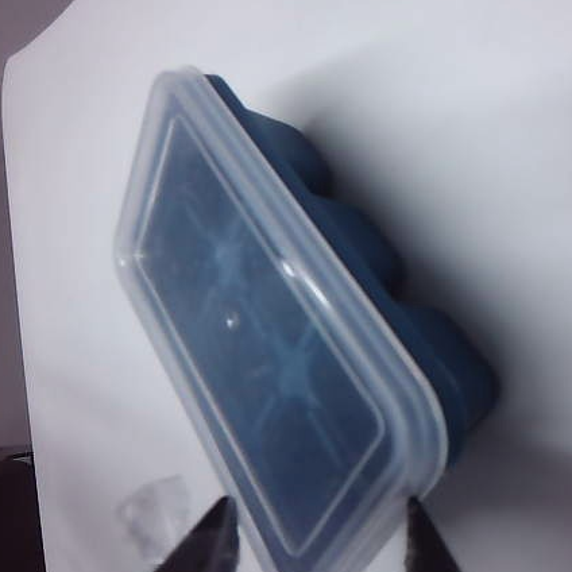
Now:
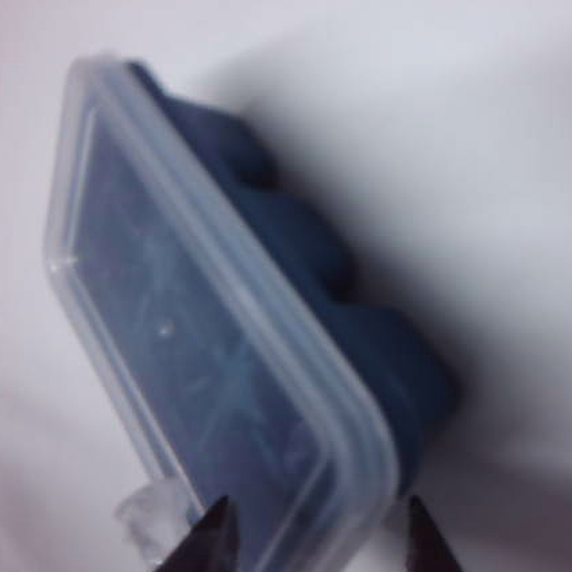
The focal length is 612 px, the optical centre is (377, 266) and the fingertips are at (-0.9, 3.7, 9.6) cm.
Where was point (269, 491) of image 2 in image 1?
[324, 467]
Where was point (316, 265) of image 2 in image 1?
[375, 266]
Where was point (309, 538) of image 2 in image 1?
[364, 507]
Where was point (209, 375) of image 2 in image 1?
[270, 364]
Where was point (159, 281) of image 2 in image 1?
[226, 275]
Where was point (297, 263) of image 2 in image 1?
[360, 263]
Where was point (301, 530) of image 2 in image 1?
[356, 500]
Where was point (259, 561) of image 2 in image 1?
[312, 532]
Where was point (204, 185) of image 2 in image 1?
[275, 191]
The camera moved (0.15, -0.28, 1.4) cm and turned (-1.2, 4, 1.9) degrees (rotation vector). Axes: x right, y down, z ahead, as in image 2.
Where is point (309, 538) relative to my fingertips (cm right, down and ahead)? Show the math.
Match in image 1: (364, 507)
Lens distortion: small
Corrected for the turn = (364, 507) rotated by (1.2, -4, -1.9) degrees = (329, 494)
Shift in y = 494 - 538 = -44 px
Pixels from centre = 494 - 266 = 228 px
Depth = (focal length · move down - pixels from centre · move ahead) / shift = (612 · (-0.28) - 228 · 1.4) / (-44) = (-171.36 - 319.2) / (-44) = -490.56 / (-44) = 11.1 cm
Right of the camera = (x - centre x) · depth / focal length = (309 - 377) · 11.1 / 612 = -1.2 cm
Down from the camera = (y - centre y) · depth / focal length = (538 - 266) · 11.1 / 612 = 4.9 cm
From the fingertips = (right, down, depth) - fingertips = (-1.2, 4.9, 11.1) - (-0.9, 3.7, 9.6) = (-0.3, 1.2, 1.5) cm
Would the fingertips close on that exact spot? no
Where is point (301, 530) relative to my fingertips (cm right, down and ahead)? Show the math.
Match in image 1: (356, 500)
Lens distortion: small
Corrected for the turn = (356, 500) rotated by (1.2, -4, -1.9) degrees = (321, 488)
Shift in y = 488 - 530 = -42 px
Pixels from centre = 488 - 266 = 222 px
Depth = (focal length · move down - pixels from centre · move ahead) / shift = (612 · (-0.28) - 222 · 1.4) / (-42) = (-171.36 - 310.8) / (-42) = -482.16 / (-42) = 11.5 cm
Right of the camera = (x - centre x) · depth / focal length = (301 - 377) · 11.5 / 612 = -1.4 cm
Down from the camera = (y - centre y) · depth / focal length = (530 - 266) · 11.5 / 612 = 5.0 cm
From the fingertips = (right, down, depth) - fingertips = (-1.4, 5.0, 11.5) - (-0.9, 3.7, 9.6) = (-0.5, 1.3, 1.9) cm
Would the fingertips close on that exact spot? no
